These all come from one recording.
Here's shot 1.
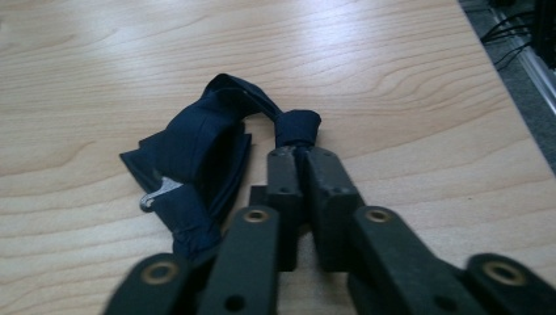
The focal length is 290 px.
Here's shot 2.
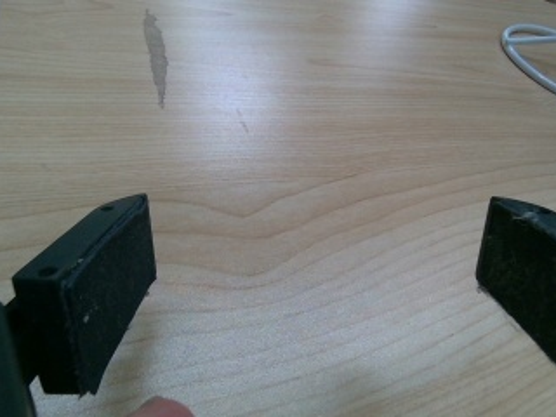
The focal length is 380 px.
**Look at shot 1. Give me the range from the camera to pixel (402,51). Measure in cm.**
14.6

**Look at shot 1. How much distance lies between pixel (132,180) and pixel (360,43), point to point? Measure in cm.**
13.4

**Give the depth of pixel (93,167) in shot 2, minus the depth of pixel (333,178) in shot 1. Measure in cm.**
6.1

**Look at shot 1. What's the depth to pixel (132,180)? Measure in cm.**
13.0

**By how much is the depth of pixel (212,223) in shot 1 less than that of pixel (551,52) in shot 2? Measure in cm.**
23.6

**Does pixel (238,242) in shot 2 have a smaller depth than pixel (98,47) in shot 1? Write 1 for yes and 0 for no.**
1

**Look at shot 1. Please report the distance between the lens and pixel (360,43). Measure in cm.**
15.3

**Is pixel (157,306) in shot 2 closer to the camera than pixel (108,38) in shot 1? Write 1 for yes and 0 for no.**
1

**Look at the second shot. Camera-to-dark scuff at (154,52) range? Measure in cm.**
19.4

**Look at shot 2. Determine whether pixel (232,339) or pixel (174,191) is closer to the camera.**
pixel (232,339)

